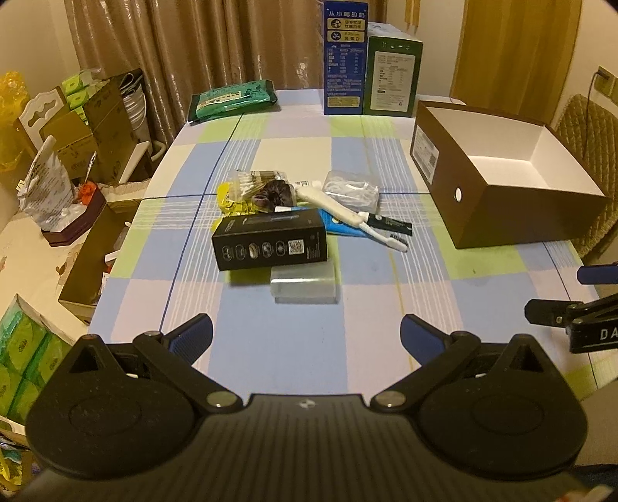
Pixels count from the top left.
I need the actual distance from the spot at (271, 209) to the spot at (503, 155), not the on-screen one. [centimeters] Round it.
52 cm
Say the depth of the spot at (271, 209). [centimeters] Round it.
39 cm
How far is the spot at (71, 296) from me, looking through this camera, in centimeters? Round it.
52 cm
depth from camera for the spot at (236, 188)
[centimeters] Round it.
42 cm
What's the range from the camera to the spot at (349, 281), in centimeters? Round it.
35 cm
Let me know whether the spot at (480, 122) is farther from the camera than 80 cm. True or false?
false
